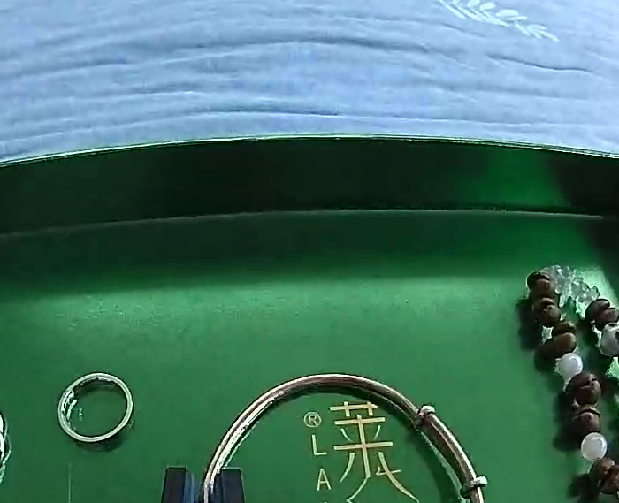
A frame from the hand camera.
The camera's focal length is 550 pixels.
| range delta pixel x=511, y=149 minus pixel x=295, y=495 | 0.056 metres |
| range delta pixel x=34, y=31 minus pixel x=104, y=292 | 0.152 metres |
| range delta pixel x=216, y=280 minus pixel x=506, y=419 | 0.022 metres |
| pixel x=431, y=400 z-depth | 0.147 metres |
